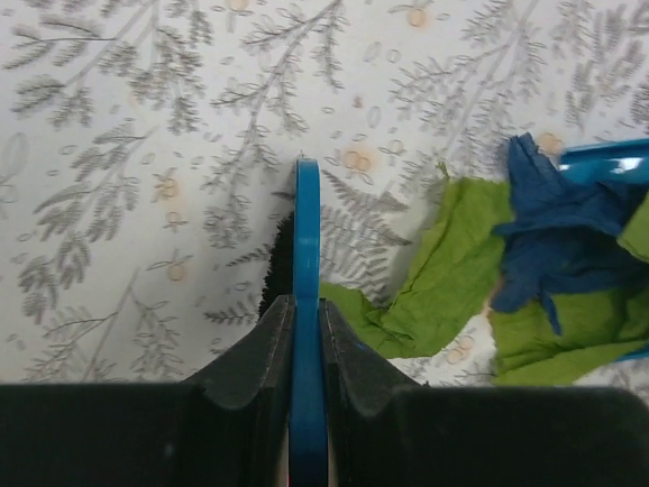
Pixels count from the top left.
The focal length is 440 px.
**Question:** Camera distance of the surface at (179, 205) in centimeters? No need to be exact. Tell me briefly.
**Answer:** Its depth is about 22 cm.

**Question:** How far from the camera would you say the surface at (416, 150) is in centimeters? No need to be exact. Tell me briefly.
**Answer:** Close to 23 cm.

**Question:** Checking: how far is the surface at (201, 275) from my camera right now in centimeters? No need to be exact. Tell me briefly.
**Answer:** 22 cm from the camera.

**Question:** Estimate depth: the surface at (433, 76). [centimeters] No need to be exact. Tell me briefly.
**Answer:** 23 cm from the camera.

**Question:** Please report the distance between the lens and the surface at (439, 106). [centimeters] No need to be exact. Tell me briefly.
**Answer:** The depth is 23 cm.

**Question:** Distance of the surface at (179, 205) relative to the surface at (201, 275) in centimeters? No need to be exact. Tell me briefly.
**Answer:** Estimated: 4 cm.

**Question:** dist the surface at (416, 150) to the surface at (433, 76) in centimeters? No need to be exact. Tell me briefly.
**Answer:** Roughly 4 cm.

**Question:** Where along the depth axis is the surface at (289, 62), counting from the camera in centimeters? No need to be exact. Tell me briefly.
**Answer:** Somewhere near 22 cm.

